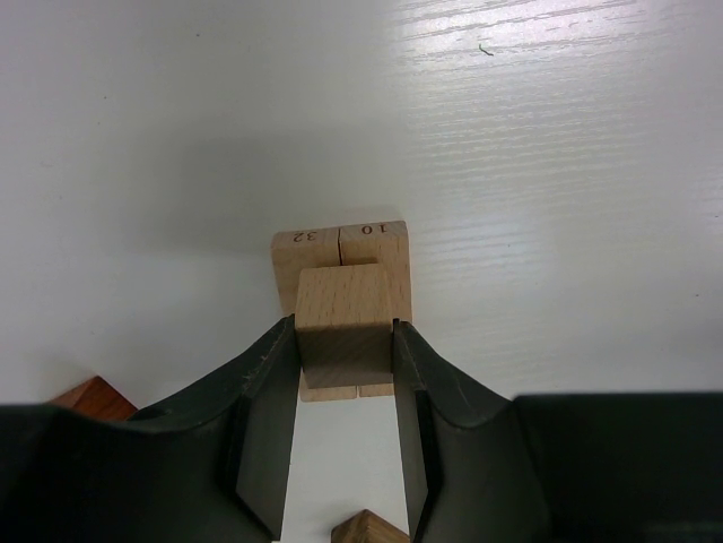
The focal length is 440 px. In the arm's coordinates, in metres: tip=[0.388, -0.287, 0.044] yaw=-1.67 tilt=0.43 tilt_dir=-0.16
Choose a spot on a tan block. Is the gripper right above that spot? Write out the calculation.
Tan block: at (342, 304)
Spot straight below the gripper: (345, 327)
Error right in the image ≈ 0.000 m
Error up in the image ≈ 0.011 m
Image right, in the arm's axes = (cos(yaw), sin(yaw)) = (cos(-1.67), sin(-1.67)) = (-0.099, -0.995)
Image up, in the arm's axes = (-sin(yaw), cos(yaw)) = (0.995, -0.099)
Move = error right · image right + error up · image up = 0.000 · (-0.099, -0.995) + 0.011 · (0.995, -0.099) = (0.011, -0.001) m
Goal = tip + move = (0.388, -0.287) + (0.011, -0.001) = (0.399, -0.288) m
Length of the move = √(0.011² + (-0.001)²) = 0.011 m
Lined up (within 0.02 m)? 0.011 < 0.02, so yes
